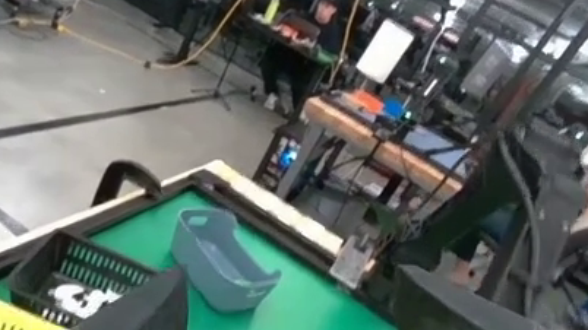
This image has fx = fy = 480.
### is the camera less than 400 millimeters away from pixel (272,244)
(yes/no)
no

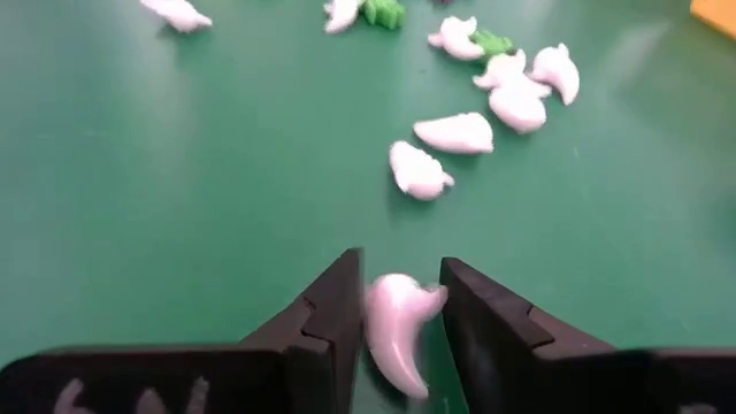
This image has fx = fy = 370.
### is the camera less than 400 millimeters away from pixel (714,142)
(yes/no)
yes

